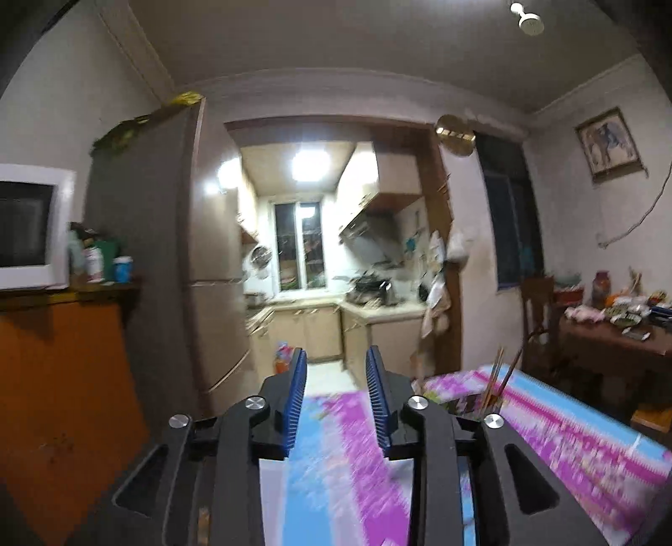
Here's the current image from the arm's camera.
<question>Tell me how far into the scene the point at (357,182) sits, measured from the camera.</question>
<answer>Roughly 230.8 cm.</answer>
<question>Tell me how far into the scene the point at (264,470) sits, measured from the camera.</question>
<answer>Roughly 40.3 cm.</answer>
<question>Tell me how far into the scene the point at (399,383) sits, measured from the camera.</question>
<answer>Roughly 9.0 cm.</answer>
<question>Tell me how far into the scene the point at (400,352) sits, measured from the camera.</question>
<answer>Roughly 182.9 cm.</answer>
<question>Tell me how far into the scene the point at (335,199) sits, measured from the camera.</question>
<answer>Roughly 358.4 cm.</answer>
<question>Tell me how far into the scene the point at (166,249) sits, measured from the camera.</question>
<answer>Roughly 70.9 cm.</answer>
